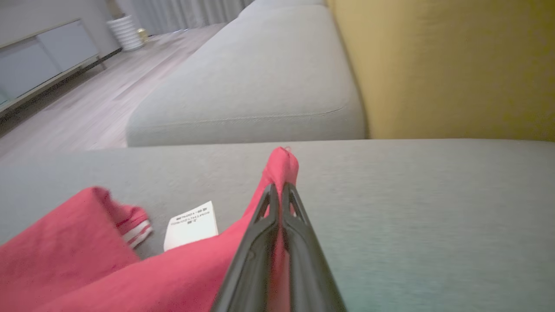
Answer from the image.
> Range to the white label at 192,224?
20.4 centimetres
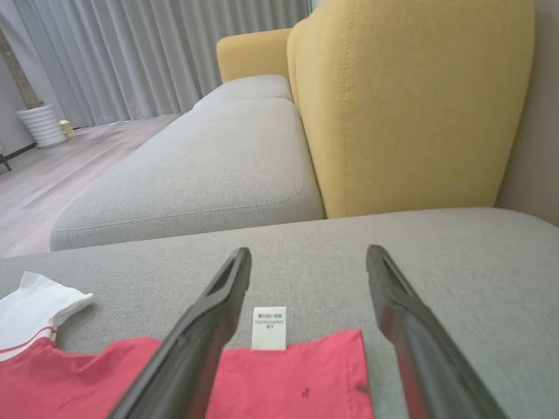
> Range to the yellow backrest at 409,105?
40.5 centimetres
